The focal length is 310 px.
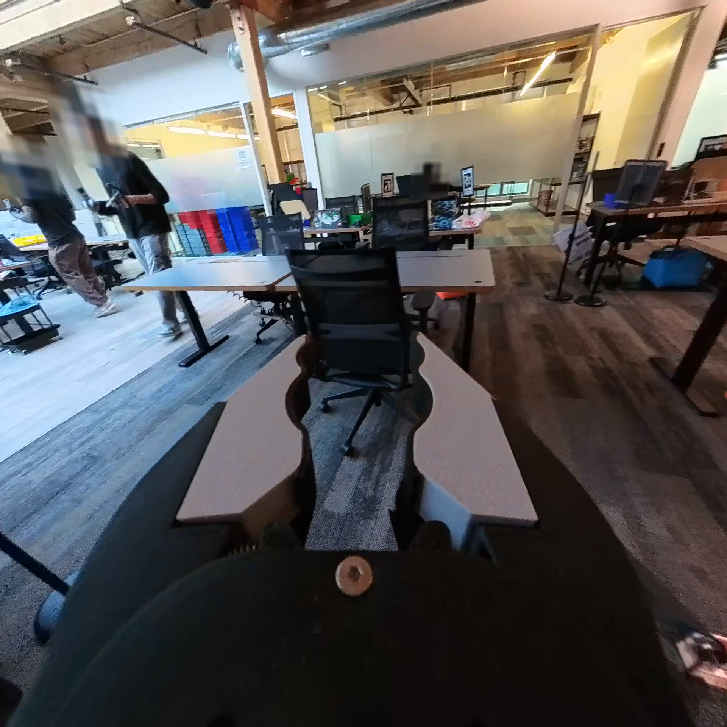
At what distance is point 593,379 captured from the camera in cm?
192.5

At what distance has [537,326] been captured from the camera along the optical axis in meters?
2.576

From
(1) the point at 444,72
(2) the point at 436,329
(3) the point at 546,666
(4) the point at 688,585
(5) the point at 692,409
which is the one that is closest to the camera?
(3) the point at 546,666

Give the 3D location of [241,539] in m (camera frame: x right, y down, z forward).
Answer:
(-0.026, 0.037, 0.064)

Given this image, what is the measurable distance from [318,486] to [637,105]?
5.847 meters

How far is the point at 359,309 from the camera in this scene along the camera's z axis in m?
1.267

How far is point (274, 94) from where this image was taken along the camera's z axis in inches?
183.44

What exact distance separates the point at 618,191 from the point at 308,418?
2.986 meters

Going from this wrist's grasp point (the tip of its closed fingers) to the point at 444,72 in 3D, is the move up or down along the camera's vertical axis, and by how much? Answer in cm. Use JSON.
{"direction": "up", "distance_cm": 417.8}

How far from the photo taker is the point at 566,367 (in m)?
2.054

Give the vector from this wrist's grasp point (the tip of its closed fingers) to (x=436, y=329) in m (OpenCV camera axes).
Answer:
(0.644, -0.290, 2.554)

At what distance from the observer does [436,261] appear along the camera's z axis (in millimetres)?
1904

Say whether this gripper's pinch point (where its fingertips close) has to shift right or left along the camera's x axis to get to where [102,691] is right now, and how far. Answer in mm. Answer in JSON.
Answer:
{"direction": "left", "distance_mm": 33}

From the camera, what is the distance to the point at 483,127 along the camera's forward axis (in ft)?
14.045

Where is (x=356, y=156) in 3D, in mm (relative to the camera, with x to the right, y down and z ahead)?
(-112, -3325, 4892)

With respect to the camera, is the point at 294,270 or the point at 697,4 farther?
the point at 697,4

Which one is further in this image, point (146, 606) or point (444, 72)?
point (444, 72)

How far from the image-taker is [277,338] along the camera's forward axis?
9.419 ft

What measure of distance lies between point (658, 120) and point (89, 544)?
21.783 feet

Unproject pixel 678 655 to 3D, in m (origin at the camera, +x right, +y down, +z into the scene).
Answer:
(0.900, 0.834, 0.871)

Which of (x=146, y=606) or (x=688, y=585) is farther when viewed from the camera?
(x=688, y=585)

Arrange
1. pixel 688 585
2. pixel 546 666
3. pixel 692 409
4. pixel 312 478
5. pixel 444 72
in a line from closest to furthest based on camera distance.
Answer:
1. pixel 546 666
2. pixel 312 478
3. pixel 688 585
4. pixel 692 409
5. pixel 444 72

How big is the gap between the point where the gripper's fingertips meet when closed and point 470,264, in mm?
1840

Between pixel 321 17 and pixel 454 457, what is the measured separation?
17.338 ft

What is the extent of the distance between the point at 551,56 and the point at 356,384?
5.343 m

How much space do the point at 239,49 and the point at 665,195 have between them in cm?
456.7

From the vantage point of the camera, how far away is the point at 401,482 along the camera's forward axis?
1.412m
